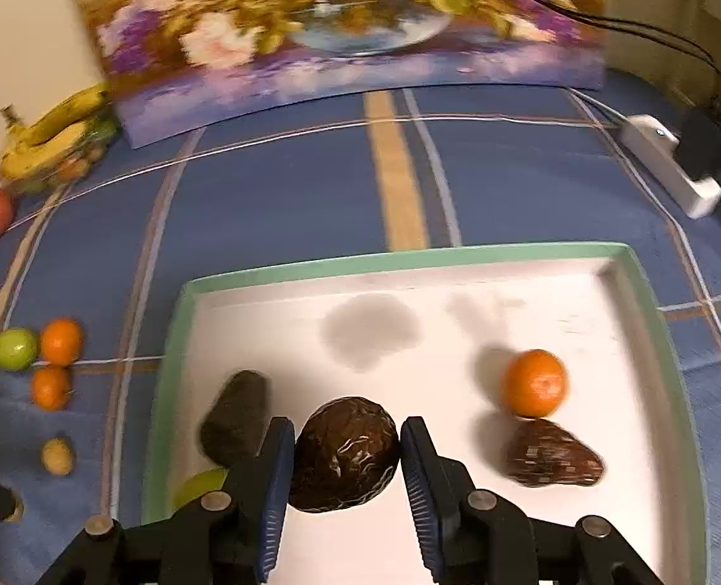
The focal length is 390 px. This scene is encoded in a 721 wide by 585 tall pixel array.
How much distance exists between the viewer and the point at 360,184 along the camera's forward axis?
0.294 metres

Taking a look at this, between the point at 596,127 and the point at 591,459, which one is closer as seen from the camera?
the point at 591,459

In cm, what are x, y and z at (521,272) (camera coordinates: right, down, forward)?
(10.2, -1.4, 23.1)

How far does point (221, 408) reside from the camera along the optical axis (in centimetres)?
18.5

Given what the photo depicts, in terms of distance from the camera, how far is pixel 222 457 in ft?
0.553

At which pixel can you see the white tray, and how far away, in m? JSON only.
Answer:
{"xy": [610, 336], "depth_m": 0.206}

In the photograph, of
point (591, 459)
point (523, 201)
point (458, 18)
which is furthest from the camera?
point (458, 18)

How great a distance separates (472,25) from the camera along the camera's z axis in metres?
0.330

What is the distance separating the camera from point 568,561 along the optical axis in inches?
2.31

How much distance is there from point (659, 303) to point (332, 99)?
364 mm

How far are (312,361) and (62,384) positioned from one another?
0.190 m

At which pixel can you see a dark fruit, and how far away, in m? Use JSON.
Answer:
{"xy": [553, 454], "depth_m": 0.150}

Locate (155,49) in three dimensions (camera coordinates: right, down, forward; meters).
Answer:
(-0.219, -0.276, 0.325)

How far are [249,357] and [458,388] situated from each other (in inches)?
4.89

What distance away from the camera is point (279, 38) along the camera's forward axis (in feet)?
1.109

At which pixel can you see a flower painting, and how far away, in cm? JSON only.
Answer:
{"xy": [339, 0], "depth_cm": 31.3}

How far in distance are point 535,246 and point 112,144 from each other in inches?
20.86

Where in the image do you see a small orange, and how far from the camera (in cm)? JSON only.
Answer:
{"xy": [534, 382], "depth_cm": 17.1}

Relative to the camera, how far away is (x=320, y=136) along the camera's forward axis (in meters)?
0.342

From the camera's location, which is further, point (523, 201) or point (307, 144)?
point (307, 144)

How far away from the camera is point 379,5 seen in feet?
1.041
